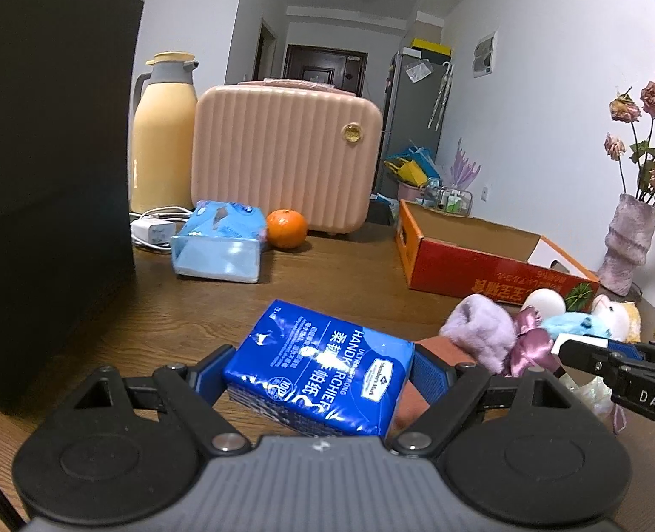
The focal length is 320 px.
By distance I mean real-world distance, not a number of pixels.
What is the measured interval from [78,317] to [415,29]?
399.6cm

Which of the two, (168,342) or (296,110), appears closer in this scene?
(168,342)

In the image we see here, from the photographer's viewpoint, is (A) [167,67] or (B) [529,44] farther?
(B) [529,44]

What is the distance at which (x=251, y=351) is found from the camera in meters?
0.128

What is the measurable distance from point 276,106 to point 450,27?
336.1cm

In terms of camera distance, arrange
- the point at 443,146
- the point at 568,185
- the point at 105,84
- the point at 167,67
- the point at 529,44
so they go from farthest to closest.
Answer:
the point at 443,146 → the point at 529,44 → the point at 568,185 → the point at 167,67 → the point at 105,84

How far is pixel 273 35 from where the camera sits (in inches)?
124.41

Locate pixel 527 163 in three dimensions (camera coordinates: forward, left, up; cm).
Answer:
(133.8, -102.7, 52.9)

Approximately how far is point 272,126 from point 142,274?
0.931ft

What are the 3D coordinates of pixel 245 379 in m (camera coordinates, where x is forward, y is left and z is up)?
(0.117, 0.032, -0.045)

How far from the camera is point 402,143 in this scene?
2.834 m

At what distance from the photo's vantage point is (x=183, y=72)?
44.9 centimetres

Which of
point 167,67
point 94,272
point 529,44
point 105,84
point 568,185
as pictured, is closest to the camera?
point 105,84

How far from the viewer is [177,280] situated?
33.7cm

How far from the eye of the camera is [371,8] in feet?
10.240

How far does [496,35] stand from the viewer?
5.035ft

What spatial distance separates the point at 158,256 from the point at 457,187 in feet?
7.682

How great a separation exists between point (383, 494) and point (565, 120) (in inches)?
61.54

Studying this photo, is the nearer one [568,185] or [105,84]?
[105,84]

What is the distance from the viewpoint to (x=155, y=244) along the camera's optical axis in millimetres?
389

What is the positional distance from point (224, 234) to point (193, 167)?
0.713 feet

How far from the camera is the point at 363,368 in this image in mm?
123

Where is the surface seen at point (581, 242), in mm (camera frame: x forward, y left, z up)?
(922, -967, 95)
